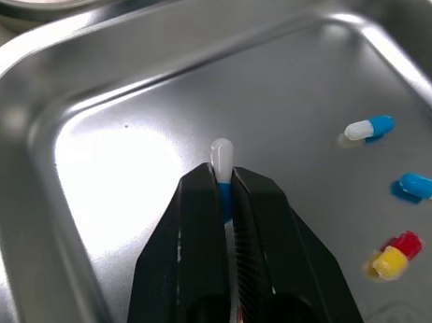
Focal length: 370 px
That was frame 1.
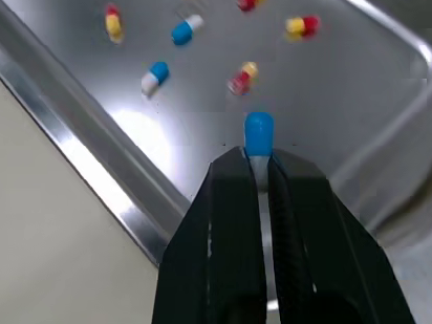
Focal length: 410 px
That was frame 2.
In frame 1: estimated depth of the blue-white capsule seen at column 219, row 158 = 11.8 cm
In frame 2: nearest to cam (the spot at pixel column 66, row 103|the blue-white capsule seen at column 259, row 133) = The blue-white capsule seen at column 259, row 133
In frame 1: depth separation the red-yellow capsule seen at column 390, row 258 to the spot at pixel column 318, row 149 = 2.2 cm
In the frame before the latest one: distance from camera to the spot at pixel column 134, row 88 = 15.7 cm
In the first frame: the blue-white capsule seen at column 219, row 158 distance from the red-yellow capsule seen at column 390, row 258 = 7.1 cm
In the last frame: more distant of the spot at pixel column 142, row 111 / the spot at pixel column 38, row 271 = The spot at pixel column 142, row 111
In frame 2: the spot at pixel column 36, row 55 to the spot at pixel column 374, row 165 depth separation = 3.3 cm
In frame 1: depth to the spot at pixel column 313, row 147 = 15.5 cm
